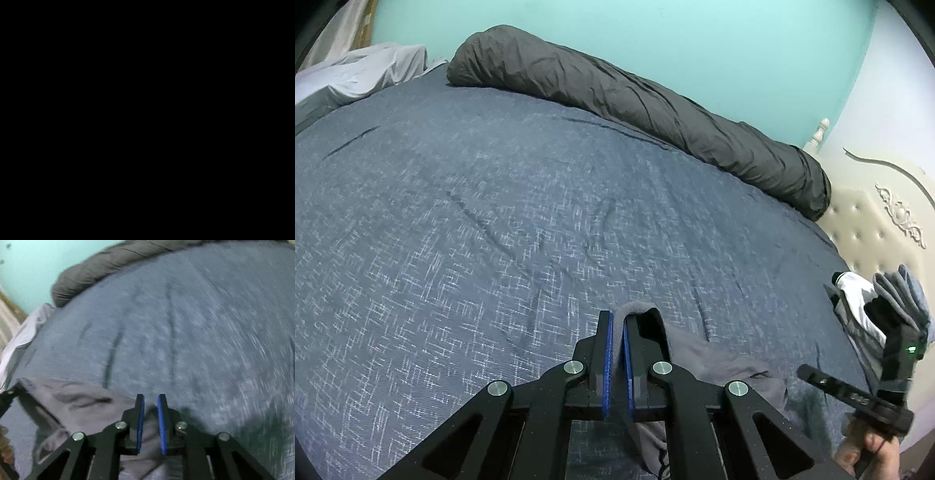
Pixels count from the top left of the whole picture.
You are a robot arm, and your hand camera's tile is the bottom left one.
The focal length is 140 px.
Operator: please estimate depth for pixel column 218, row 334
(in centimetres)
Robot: 17.6 centimetres.
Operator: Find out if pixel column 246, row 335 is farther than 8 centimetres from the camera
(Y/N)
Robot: Y.
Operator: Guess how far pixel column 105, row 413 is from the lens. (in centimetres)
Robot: 15.8 centimetres.
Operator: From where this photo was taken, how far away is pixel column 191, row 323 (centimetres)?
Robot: 21.0 centimetres.
